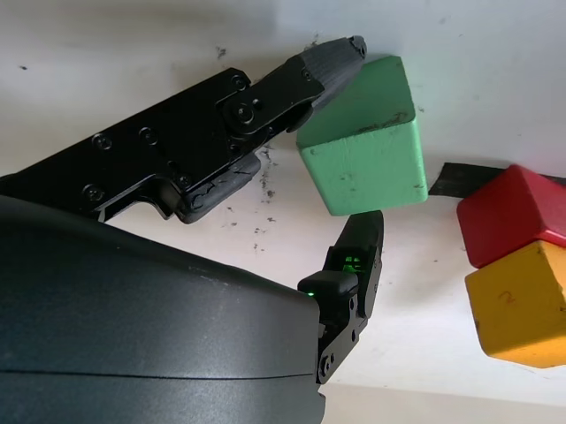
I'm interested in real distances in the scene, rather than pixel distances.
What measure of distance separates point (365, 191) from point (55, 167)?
0.388 feet

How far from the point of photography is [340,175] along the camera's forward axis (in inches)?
5.89

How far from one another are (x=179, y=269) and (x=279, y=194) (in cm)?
17.3

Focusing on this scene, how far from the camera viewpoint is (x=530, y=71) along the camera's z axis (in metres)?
0.153

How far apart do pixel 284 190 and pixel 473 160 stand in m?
0.114

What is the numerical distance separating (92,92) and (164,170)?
0.134 metres

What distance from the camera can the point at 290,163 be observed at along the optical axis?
8.25 inches

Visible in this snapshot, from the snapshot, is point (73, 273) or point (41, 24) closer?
point (73, 273)

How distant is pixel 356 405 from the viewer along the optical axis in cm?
75.2

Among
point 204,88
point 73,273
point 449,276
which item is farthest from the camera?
point 449,276

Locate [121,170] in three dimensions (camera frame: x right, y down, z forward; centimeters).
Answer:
(-3.7, -0.9, 7.6)

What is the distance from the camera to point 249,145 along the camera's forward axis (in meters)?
0.094

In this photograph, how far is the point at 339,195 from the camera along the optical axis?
6.28 inches

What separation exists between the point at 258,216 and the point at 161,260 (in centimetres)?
19.4

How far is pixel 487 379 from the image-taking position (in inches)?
22.52

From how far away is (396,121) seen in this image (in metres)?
0.127

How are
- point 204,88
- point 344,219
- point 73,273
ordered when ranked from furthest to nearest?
point 344,219, point 204,88, point 73,273

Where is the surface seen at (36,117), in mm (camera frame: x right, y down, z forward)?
(-144, -54, 196)

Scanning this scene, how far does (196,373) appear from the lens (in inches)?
2.49

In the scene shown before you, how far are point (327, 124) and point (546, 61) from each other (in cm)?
10.1

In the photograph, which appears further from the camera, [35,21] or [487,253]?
[487,253]

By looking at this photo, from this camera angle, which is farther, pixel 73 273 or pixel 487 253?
pixel 487 253

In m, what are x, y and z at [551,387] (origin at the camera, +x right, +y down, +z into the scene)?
(0.431, 0.289, 0.569)
